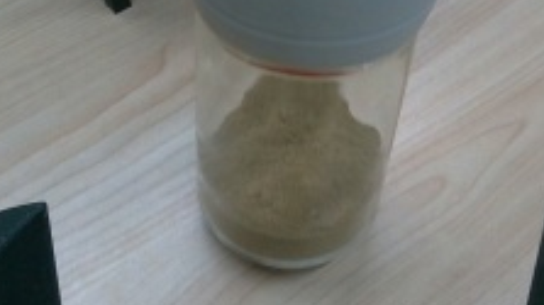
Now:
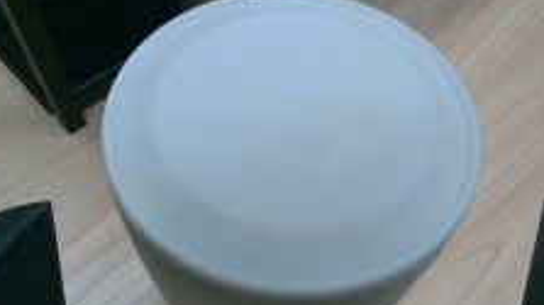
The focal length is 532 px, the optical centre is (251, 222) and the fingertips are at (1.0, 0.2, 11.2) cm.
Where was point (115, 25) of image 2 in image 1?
out of view
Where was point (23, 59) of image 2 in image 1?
out of view
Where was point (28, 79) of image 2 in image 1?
out of view
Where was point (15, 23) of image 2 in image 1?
out of view
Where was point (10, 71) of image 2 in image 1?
out of view
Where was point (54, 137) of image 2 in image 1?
[101, 15]
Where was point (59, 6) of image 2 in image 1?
out of view
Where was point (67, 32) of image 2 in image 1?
out of view
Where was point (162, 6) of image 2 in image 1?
out of view
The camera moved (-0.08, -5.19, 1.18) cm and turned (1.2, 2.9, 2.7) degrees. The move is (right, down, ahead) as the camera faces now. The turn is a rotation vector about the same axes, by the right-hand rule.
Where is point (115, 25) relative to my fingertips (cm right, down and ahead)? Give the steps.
Same point in image 1: out of view, so can't triangulate
Depth ≈ 26.7 cm
Right of the camera = (x - centre x) * depth / focal length = (115 - 251) * 26.7 / 532 = -6.8 cm
Down from the camera = (y - centre y) * depth / focal length = (25 - 222) * 26.7 / 532 = -9.9 cm
Offset = (right, down, depth) - fingertips = (-6.8, -9.9, 26.7) - (1.0, 0.2, 11.2) = (-7.8, -10.1, 15.5) cm
Is that point where the fingertips would close? no
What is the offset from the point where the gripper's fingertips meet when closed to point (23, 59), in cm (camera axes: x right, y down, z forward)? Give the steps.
Same point in image 1: out of view, so can't triangulate
Depth ≈ 25.4 cm
Right of the camera = (x - centre x) * depth / focal length = (23 - 251) * 25.4 / 532 = -10.9 cm
Down from the camera = (y - centre y) * depth / focal length = (59 - 222) * 25.4 / 532 = -7.8 cm
Offset = (right, down, depth) - fingertips = (-10.9, -7.8, 25.4) - (1.0, 0.2, 11.2) = (-11.9, -8.0, 14.2) cm
Is that point where the fingertips would close? no
